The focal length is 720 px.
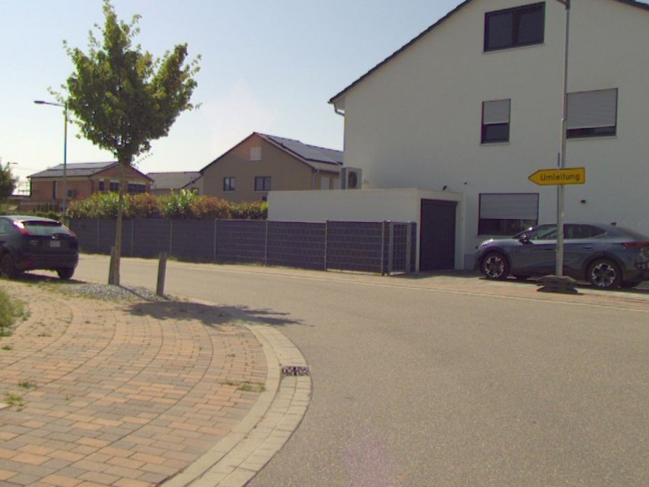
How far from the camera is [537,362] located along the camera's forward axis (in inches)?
334

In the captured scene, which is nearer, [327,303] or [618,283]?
[327,303]

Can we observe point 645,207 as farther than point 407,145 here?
No

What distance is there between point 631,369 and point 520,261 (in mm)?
11244

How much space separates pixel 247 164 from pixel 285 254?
45.5m

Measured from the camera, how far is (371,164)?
26.4 metres

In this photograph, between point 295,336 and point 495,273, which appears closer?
point 295,336

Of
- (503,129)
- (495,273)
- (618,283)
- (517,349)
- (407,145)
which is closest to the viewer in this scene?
(517,349)

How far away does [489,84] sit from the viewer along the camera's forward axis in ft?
77.7

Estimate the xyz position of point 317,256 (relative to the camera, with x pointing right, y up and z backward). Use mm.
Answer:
(-264, -389, -22037)

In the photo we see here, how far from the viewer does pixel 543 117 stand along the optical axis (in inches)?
891

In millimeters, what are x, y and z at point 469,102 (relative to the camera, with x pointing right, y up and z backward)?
(4645, 4417, -24053)

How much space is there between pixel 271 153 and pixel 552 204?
45448 mm

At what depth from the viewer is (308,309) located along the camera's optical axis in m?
12.9

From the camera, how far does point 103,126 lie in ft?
47.3

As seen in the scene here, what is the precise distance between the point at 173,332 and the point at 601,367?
525cm

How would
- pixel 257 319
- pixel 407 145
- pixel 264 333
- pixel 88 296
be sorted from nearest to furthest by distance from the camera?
pixel 264 333
pixel 257 319
pixel 88 296
pixel 407 145

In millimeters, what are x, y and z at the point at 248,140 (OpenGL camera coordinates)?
(-7241, 9352, -67243)

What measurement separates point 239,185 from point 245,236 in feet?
146

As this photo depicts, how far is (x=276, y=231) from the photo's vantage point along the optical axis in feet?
76.3

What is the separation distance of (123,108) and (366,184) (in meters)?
13.6

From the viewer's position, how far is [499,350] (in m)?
9.39

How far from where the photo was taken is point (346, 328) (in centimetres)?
1088
